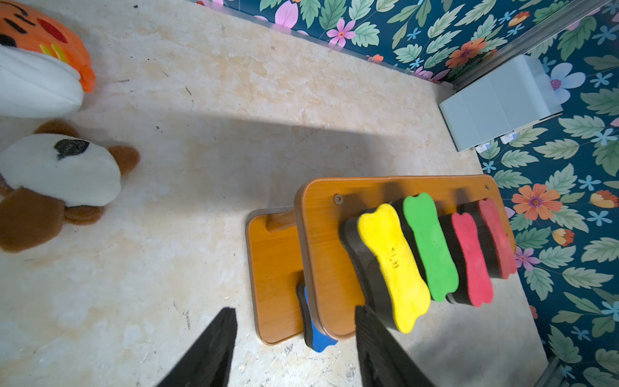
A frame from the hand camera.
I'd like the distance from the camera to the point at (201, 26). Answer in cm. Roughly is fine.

Roughly 31 cm

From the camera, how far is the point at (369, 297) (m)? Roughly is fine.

Roughly 0.14 m

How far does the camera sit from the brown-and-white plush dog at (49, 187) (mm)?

Roughly 170 mm

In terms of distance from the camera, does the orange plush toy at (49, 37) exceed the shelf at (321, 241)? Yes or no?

Yes

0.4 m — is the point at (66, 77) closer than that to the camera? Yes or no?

Yes

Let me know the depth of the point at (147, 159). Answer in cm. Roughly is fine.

Roughly 23 cm

